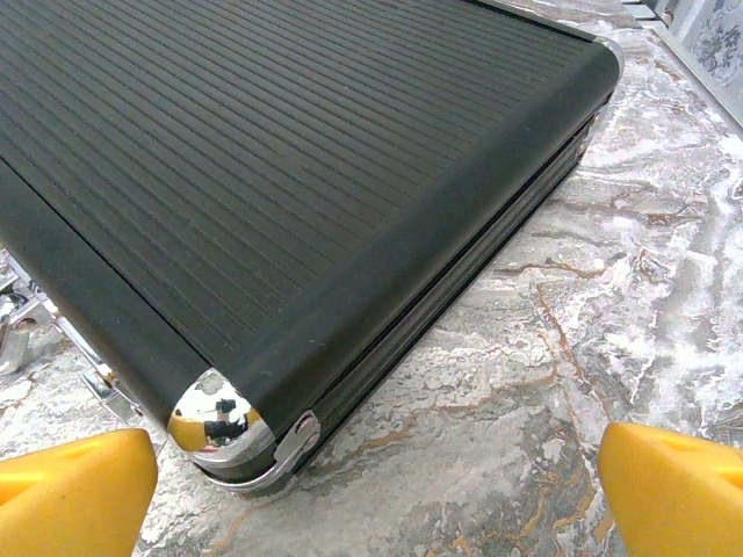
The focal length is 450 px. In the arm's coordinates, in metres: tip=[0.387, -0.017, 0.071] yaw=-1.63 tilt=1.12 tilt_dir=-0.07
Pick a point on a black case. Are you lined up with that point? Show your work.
Black case: at (253, 190)
Going straight down, the gripper lands at: (377, 509)
Gap right in the picture ≈ -0.032 m
Gap up in the picture ≈ 0.065 m
Picture right, in the arm's axes = (cos(yaw), sin(yaw)) = (cos(-1.63), sin(-1.63)) = (-0.059, -0.998)
Picture up, in the arm's axes = (-sin(yaw), cos(yaw)) = (0.998, -0.059)
Move = gap right · picture right + gap up · picture up = -0.032 · (-0.059, -0.998) + 0.065 · (0.998, -0.059) = (0.067, 0.028) m
New position = tip + move = (0.387, -0.017) + (0.067, 0.028) = (0.454, 0.011) m
Distance to move = √(0.067² + 0.028²) = 0.073 m
Lined up (within 0.02 m)? 0.073 ≥ 0.02, so no
